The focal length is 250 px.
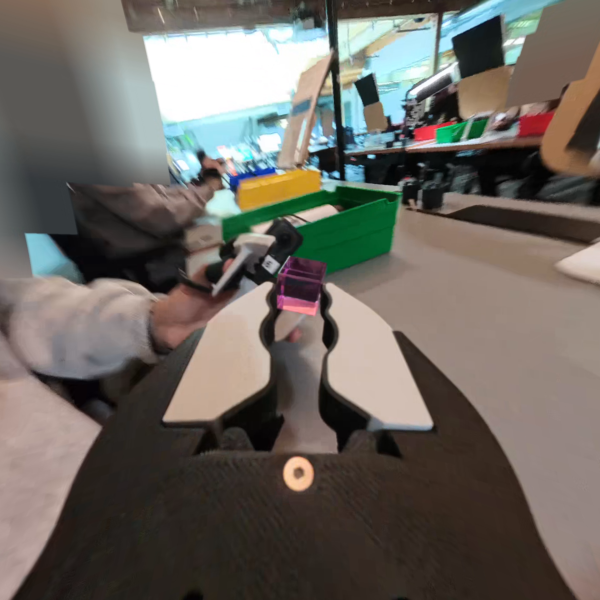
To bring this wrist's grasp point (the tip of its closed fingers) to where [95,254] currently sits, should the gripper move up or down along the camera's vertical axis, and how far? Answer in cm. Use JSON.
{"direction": "up", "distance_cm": 15.3}

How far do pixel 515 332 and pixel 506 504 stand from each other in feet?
0.919

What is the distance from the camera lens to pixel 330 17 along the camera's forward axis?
4.079ft

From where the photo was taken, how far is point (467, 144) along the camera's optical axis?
161.6 cm

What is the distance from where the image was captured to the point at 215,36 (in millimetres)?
4622

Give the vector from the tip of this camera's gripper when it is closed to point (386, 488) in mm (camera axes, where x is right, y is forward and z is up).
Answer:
(17, -97, -44)

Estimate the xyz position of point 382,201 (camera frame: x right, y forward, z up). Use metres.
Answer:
(0.135, 0.410, 0.161)

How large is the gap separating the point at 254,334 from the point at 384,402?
0.048m

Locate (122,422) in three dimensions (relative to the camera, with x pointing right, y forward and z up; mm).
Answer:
(-44, 63, -31)

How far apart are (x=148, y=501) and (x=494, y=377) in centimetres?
27.0

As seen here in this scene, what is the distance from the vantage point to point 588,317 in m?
0.260

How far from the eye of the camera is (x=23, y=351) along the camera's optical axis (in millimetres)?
282

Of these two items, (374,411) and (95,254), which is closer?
(374,411)

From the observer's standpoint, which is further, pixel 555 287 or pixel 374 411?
pixel 555 287

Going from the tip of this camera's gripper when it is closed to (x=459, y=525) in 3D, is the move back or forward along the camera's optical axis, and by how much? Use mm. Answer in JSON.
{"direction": "back", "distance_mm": 101}

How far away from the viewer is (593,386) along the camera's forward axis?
200mm

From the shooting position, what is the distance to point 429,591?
3.8 cm

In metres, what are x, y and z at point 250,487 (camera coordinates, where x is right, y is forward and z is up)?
(-0.010, 0.048, -0.036)

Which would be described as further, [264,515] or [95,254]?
[95,254]

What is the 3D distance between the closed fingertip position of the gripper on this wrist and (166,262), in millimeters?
939

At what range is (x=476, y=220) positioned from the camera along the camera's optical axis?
52.6 cm

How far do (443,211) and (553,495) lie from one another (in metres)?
0.600

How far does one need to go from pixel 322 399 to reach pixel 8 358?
36.5 cm

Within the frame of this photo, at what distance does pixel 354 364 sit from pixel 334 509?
41 millimetres

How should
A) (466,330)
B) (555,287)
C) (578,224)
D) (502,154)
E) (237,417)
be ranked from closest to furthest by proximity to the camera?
1. (237,417)
2. (466,330)
3. (555,287)
4. (578,224)
5. (502,154)

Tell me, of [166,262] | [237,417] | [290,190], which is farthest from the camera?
[166,262]

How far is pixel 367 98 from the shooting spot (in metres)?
2.385
